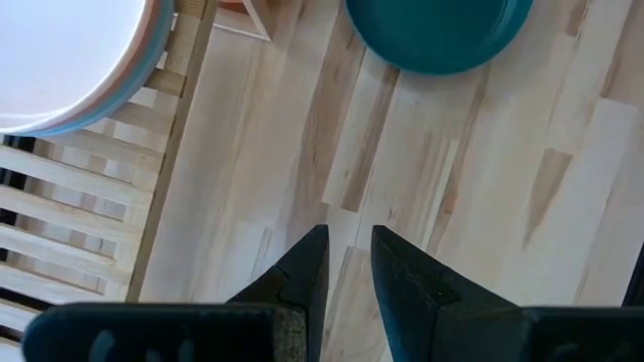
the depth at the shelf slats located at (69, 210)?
8.9 inches.
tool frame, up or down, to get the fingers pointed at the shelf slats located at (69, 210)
Down.
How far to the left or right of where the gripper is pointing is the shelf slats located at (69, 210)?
Left: 7.4 inches.
